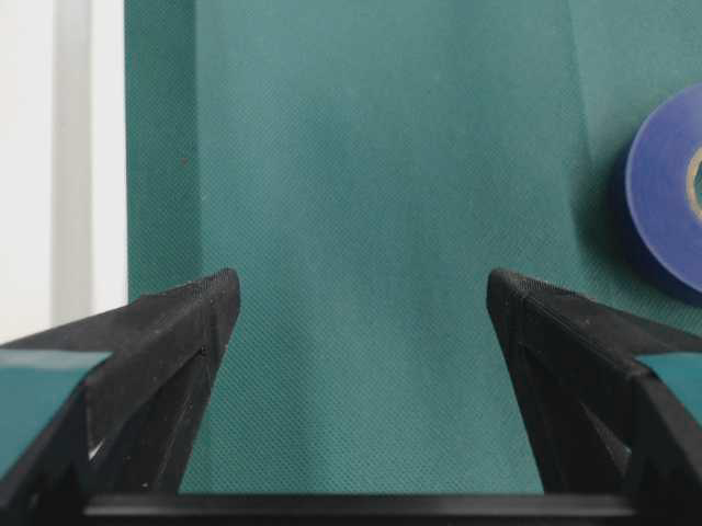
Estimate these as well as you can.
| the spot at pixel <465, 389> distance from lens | 229 millimetres. |
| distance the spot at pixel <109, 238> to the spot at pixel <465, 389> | 122 millimetres. |
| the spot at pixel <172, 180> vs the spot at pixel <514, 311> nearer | The spot at pixel <514, 311>. |
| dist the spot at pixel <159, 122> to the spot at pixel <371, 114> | 78 millimetres. |
